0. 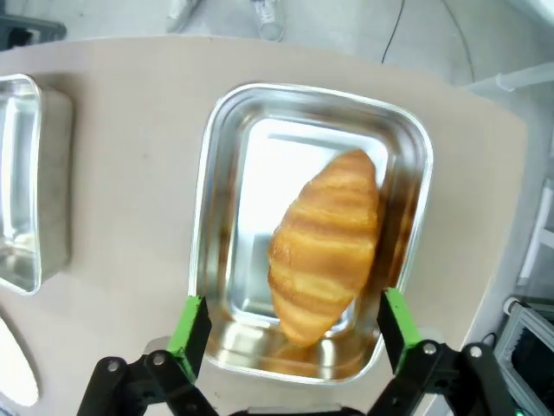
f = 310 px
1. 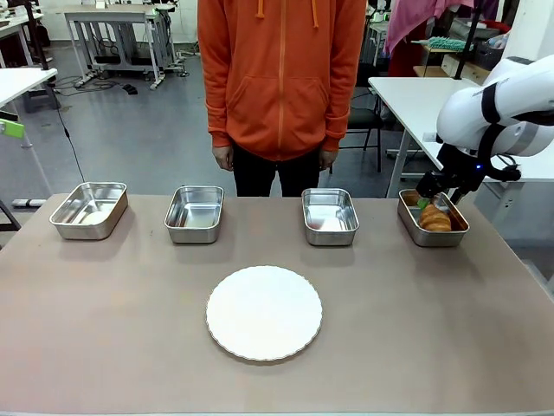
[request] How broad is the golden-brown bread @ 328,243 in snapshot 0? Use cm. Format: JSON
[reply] {"estimate_cm": 6.6}
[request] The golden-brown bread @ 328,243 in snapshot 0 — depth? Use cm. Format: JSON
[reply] {"estimate_cm": 18.5}
